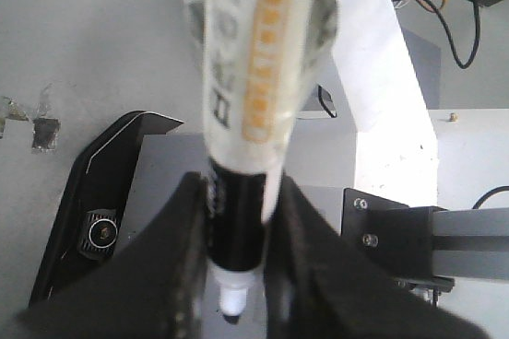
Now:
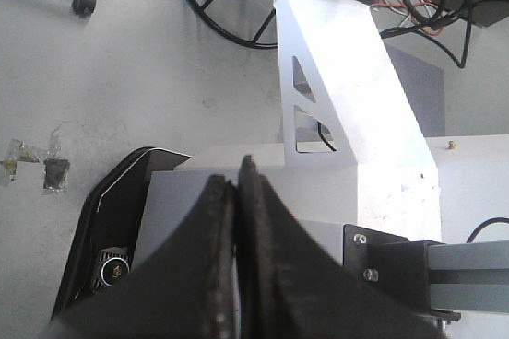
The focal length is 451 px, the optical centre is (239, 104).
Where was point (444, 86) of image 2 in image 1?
[442, 64]
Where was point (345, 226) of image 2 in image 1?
[345, 189]
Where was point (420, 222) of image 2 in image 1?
[416, 192]
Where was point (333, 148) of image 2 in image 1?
[333, 115]
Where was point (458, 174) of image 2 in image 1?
[458, 146]
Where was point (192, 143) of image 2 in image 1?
[185, 108]
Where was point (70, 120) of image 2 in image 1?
[61, 79]
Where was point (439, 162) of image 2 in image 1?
[439, 134]
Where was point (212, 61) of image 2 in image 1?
hidden
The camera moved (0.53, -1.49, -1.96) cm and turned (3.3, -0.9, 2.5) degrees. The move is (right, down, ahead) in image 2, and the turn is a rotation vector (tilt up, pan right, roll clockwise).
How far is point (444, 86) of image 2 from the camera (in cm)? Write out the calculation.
Same point in image 1: (442, 64)
Lens distortion: small
Without the rotation = (442, 64) rotated by (-3.3, 0.9, -2.5) degrees = (448, 81)
Disparity in y = 81 - 86 = -5 px, too small to triangulate
Depth by eye ~ 164.4 cm
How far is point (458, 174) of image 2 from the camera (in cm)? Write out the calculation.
Same point in image 1: (458, 146)
Lens distortion: small
Without the rotation = (458, 146) rotated by (-3.3, 0.9, -2.5) degrees = (471, 163)
Disparity in x = 471 - 458 = 13 px
Pixels from centre = 471 - 239 = 232 px
Depth = (focal length * move right - pixels from centre * move ahead) / disparity = (451 * 0.53 - 232 * (-1.96)) / 13 = (239.03 - (-454.72)) / 13 = 693.75 / 13 = 53.4 cm
